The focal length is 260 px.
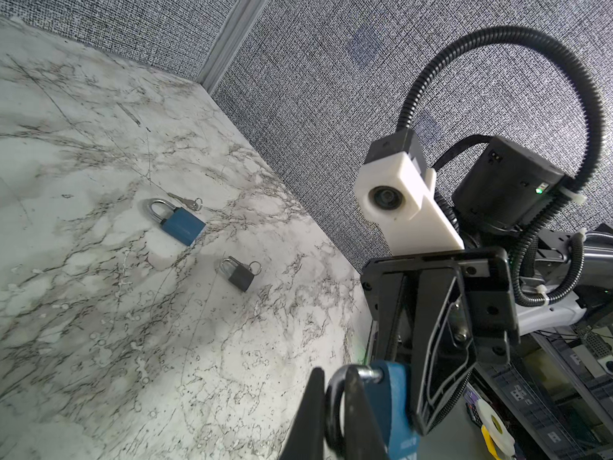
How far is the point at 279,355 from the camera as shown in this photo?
1.131 ft

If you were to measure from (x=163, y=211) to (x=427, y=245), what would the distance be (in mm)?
337

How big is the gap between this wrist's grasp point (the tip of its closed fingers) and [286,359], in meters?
0.28

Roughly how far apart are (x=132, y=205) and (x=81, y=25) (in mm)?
378

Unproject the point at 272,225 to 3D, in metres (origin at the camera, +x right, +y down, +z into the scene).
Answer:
(-0.064, -0.008, 0.532)

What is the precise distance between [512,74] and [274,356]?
704 mm

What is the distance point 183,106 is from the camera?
1.891ft

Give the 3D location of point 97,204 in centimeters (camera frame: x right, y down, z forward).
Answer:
(-22.9, -2.6, 31.2)

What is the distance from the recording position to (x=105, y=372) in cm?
22.4

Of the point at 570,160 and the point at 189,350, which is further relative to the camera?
the point at 570,160

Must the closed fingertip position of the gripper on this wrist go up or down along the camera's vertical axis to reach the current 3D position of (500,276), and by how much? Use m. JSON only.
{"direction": "up", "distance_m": 0.025}

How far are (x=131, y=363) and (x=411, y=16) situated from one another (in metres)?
0.75

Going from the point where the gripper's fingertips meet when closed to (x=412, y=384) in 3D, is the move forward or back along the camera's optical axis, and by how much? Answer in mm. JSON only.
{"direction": "forward", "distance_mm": 26}

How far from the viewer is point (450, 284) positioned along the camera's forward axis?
0.14 metres

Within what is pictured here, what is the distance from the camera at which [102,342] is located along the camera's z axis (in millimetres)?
235

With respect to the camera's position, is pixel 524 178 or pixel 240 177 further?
pixel 240 177

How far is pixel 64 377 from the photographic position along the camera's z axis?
208 mm

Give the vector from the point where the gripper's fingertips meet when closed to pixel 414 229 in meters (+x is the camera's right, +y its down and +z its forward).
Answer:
(0.063, -0.053, 0.071)

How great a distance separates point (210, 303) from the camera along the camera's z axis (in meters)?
0.33

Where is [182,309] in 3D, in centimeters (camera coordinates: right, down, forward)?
(-13.5, 8.3, 29.7)

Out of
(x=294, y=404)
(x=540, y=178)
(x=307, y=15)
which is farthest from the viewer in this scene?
(x=307, y=15)

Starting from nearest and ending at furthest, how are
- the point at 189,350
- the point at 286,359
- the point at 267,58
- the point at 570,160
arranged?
the point at 189,350 → the point at 286,359 → the point at 570,160 → the point at 267,58

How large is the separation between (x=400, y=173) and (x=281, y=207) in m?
0.48

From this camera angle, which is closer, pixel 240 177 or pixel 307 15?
pixel 240 177

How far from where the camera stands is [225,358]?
0.964 ft

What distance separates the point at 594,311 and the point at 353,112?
58.9cm

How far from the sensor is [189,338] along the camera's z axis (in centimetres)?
28.3
